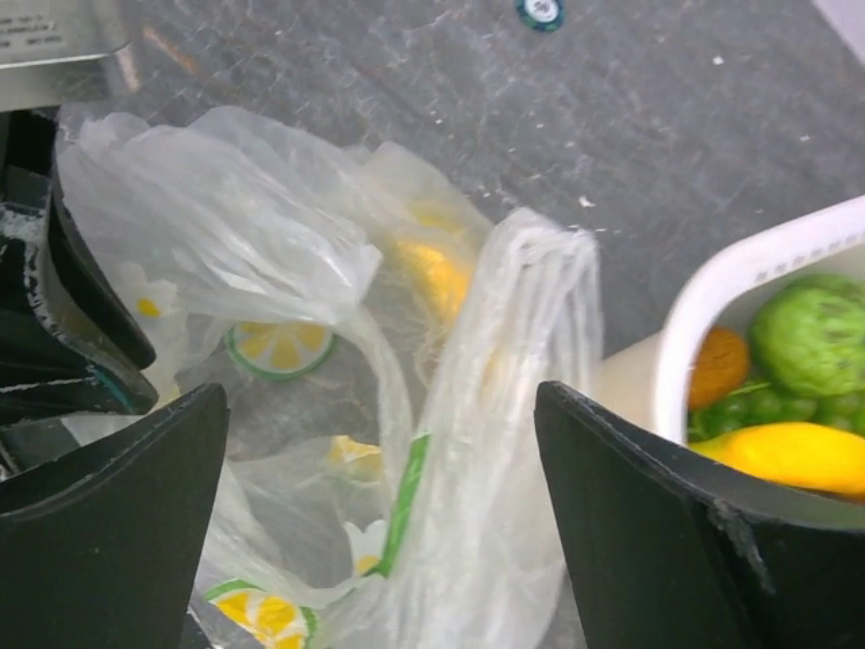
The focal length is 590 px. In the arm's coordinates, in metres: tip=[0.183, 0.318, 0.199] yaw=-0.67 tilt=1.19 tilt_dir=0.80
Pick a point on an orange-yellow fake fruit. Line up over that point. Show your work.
Orange-yellow fake fruit: pixel (721, 365)
Where the gripper would land: (302, 451)
Error right in the image: about 0.235 m
Error up in the image: about 0.050 m
Image right, in the arm's axes = (cos(yaw), sin(yaw)) = (cos(-0.67), sin(-0.67)) = (0.784, -0.621)
Image up, in the arm's axes = (-sin(yaw), cos(yaw)) = (0.621, 0.784)
Move = error right * image right + error up * image up = 0.235 * (0.784, -0.621) + 0.050 * (0.621, 0.784) = (0.215, -0.107) m
New position = tip + move = (0.183, 0.318) + (0.215, -0.107) = (0.398, 0.211) m
Length of the move = sqrt(0.215^2 + (-0.107)^2) = 0.240 m
Lined up before the move (within 0.02 m)? 0.240 >= 0.02, so no
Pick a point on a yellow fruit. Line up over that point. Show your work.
Yellow fruit: pixel (800, 453)
Where the gripper would land: (302, 451)
Error right in the image: about 0.257 m
Error up in the image: about -0.002 m
Image right, in the arm's axes = (cos(yaw), sin(yaw)) = (cos(-0.67), sin(-0.67)) = (0.784, -0.621)
Image up, in the arm's axes = (-sin(yaw), cos(yaw)) = (0.621, 0.784)
Move = error right * image right + error up * image up = 0.257 * (0.784, -0.621) + (-0.002) * (0.621, 0.784) = (0.200, -0.161) m
New position = tip + move = (0.183, 0.318) + (0.200, -0.161) = (0.383, 0.157) m
Length of the move = sqrt(0.200^2 + (-0.161)^2) = 0.257 m
Lined up before the move (within 0.02 m)? 0.257 >= 0.02, so no
